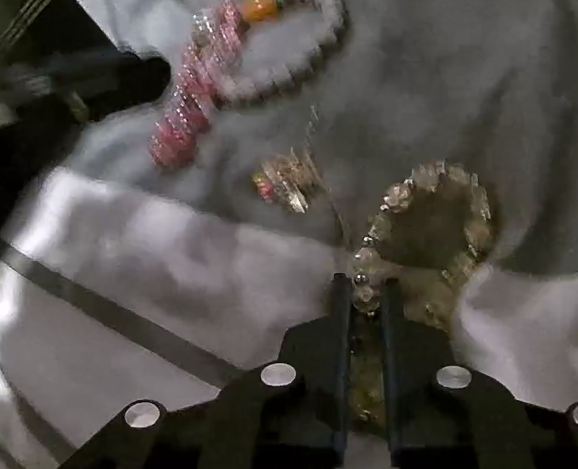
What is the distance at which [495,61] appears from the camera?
4.63 inches

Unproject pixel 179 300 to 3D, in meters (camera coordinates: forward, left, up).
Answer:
(0.146, 0.038, -0.023)

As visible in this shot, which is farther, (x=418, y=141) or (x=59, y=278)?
(x=59, y=278)

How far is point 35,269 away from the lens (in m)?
0.18

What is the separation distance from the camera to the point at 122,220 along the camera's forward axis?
166mm

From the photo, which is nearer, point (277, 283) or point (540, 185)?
point (540, 185)

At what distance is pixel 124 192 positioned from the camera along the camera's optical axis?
0.565 ft

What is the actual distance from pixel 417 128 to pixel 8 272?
19.6 cm

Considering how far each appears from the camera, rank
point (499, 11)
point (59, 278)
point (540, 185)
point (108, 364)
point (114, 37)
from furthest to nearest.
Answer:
1. point (114, 37)
2. point (59, 278)
3. point (108, 364)
4. point (499, 11)
5. point (540, 185)

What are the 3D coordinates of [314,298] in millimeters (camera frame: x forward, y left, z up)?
(128, -7, -19)

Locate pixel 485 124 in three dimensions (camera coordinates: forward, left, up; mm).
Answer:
(116, -57, 32)

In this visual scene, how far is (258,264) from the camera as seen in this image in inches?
5.50

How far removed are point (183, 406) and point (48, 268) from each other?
3.54 inches

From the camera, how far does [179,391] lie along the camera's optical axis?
0.442 feet

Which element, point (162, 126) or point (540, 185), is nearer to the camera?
point (540, 185)

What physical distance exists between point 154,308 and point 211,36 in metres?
0.12

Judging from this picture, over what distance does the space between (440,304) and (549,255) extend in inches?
1.24

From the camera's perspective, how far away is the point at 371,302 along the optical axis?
11.3cm

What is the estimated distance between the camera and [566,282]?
0.285ft

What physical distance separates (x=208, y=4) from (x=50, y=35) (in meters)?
0.08

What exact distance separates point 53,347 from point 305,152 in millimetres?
126

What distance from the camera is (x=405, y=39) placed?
5.35 inches

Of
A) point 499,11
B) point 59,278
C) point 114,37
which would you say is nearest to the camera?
point 499,11
